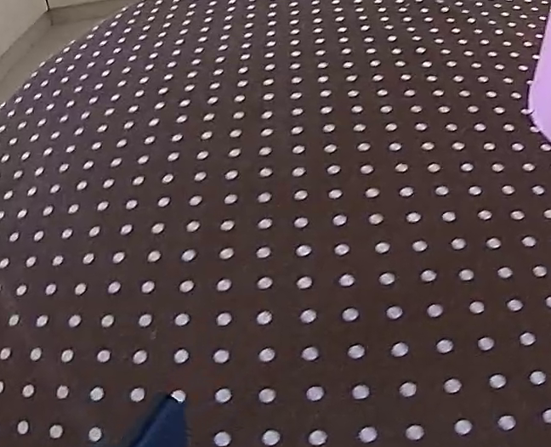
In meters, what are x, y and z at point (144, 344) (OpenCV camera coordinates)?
(-0.037, 0.033, 0.141)

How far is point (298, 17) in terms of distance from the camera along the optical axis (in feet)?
0.857

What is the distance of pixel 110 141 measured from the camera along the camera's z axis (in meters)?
0.204

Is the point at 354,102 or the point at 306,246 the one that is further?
the point at 354,102

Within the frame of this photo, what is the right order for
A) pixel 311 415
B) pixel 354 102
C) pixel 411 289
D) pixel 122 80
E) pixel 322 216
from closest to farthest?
pixel 311 415
pixel 411 289
pixel 322 216
pixel 354 102
pixel 122 80

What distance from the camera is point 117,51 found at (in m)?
0.259

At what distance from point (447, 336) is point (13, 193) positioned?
168 mm

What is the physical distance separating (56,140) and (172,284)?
0.330 feet

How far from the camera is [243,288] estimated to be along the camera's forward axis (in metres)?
0.150

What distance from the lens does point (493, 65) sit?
21.9 cm

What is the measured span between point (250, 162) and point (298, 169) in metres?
0.018

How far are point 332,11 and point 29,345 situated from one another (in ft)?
0.709

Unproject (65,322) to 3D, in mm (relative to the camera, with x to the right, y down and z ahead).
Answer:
(-64, 28, 148)

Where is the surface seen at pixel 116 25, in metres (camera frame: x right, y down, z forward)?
(-0.096, -0.114, 0.282)

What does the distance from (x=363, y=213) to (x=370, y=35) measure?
12.0 centimetres

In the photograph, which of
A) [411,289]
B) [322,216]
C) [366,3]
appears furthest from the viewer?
[366,3]

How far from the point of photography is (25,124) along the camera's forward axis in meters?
0.225

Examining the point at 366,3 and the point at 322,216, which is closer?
the point at 322,216

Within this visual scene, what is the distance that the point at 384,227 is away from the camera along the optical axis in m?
0.159

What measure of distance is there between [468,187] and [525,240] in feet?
0.091

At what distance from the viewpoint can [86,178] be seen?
191mm

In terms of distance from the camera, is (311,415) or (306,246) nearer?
(311,415)

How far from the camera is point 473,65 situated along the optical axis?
0.221 m
